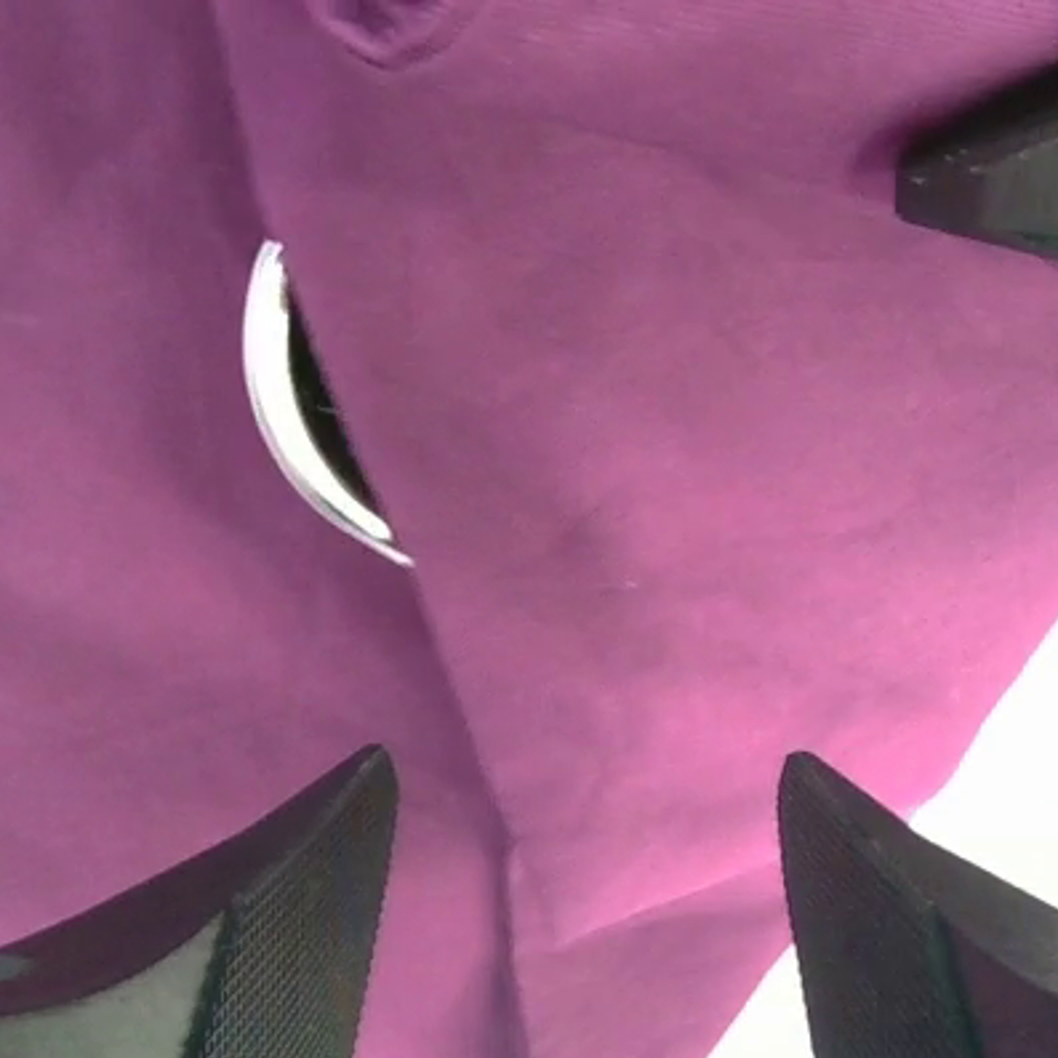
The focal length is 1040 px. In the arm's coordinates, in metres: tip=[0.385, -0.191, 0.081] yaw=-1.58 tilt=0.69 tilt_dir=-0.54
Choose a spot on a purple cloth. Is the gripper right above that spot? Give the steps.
Purple cloth: pixel (750, 467)
Where the gripper would land: (527, 731)
Gap right in the image ≈ 0.041 m
Gap up in the image ≈ 0.041 m
Image right, in the arm's axes = (cos(yaw), sin(yaw)) = (cos(-1.58), sin(-1.58)) = (-0.009, -1.000)
Image up, in the arm's axes = (-sin(yaw), cos(yaw)) = (1.000, -0.009)
Move = gap right × image right + gap up × image up = 0.041 × (-0.009, -1.000) + 0.041 × (1.000, -0.009) = (0.041, -0.041) m
New position = tip + move = (0.385, -0.191) + (0.041, -0.041) = (0.426, -0.232) m
Distance to move = √(0.041² + (-0.041)²) = 0.058 m
Lined up (within 0.02 m)? 0.058 ≥ 0.02, so no
